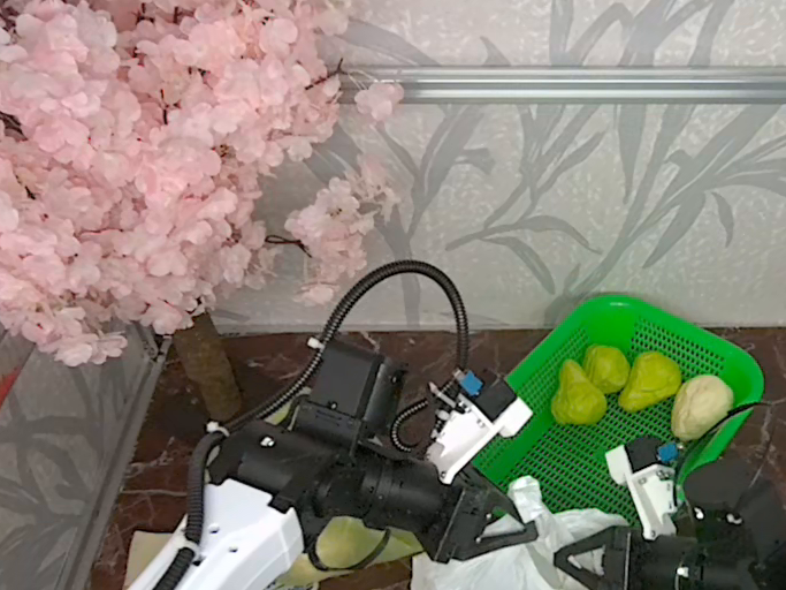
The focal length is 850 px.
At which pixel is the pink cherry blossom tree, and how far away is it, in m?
(108, 115), 0.732 m
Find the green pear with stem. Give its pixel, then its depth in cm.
(575, 402), 107.1 cm
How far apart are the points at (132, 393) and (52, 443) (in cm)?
19.5
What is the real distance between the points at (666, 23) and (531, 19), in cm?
15.1
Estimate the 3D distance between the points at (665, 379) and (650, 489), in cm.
37.4
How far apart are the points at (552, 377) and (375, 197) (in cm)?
35.1
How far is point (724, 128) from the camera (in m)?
1.04
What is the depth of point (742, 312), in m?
1.26
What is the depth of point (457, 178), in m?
1.09
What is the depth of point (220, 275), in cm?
91.2
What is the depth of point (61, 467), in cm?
105.7
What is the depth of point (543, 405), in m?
1.11
